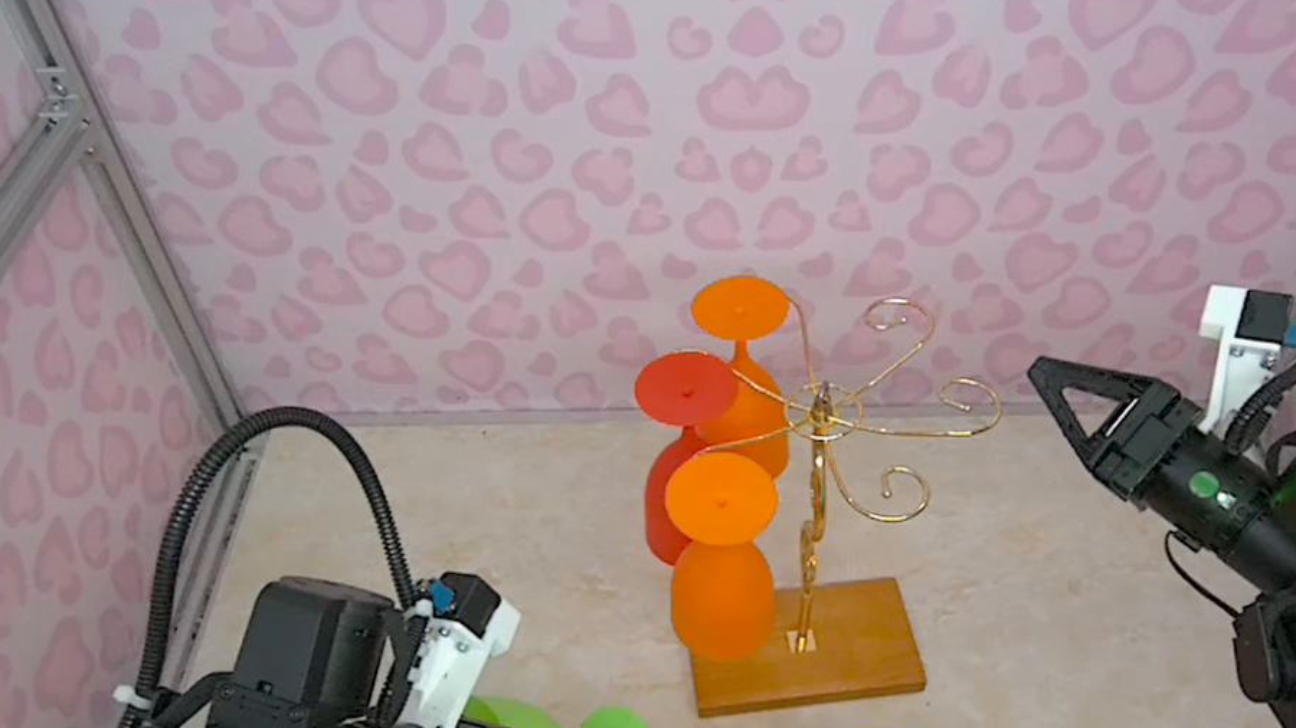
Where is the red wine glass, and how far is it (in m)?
(690, 392), 0.778 m
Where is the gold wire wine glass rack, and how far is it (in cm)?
(825, 417), 78.8 cm
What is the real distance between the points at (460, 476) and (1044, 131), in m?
0.693
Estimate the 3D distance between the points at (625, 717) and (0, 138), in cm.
69.0
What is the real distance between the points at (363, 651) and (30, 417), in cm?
58.5
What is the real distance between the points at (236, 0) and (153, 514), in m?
0.501
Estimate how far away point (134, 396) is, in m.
1.079
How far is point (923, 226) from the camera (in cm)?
108.3
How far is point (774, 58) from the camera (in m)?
0.954
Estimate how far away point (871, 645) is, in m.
1.016
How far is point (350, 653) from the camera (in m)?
0.518
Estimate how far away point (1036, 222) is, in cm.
107.7
